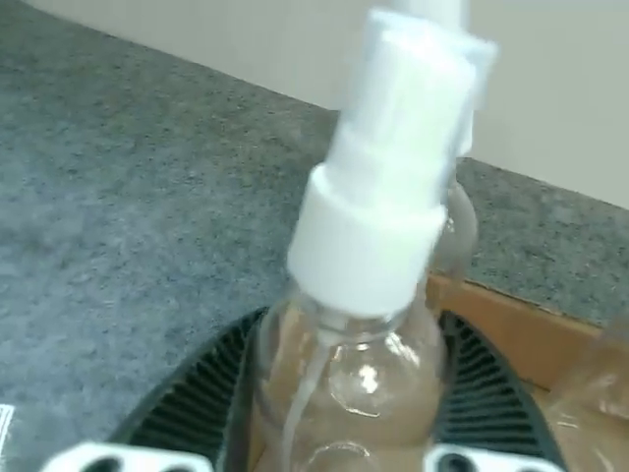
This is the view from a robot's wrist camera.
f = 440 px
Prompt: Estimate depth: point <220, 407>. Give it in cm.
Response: 8.7 centimeters from the camera.

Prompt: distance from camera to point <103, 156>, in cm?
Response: That's 27.5 centimeters.

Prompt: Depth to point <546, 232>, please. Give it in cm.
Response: I'd say 25.3 centimeters.

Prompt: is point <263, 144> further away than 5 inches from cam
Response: yes

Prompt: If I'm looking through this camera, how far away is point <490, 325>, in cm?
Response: Point <490, 325> sits about 17.1 centimeters away.

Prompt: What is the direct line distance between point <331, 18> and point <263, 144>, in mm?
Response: Just about 94 millimeters.

